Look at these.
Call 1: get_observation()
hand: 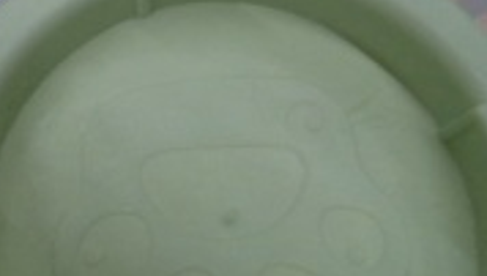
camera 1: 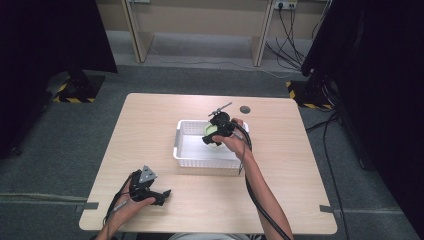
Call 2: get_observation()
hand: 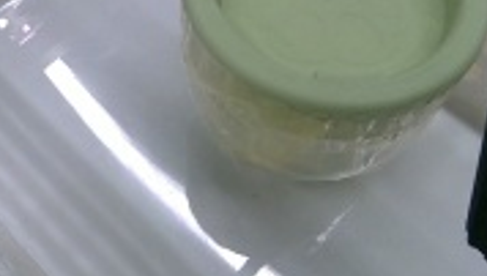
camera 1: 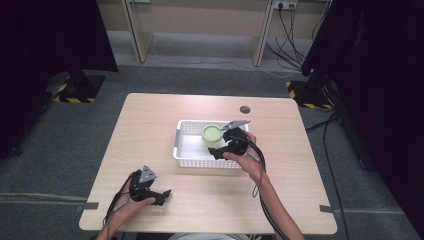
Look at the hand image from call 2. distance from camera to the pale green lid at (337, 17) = 6.4 inches
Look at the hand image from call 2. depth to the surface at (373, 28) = 6.3 inches
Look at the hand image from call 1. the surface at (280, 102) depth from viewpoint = 3.1 inches
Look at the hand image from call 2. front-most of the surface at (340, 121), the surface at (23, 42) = the surface at (340, 121)
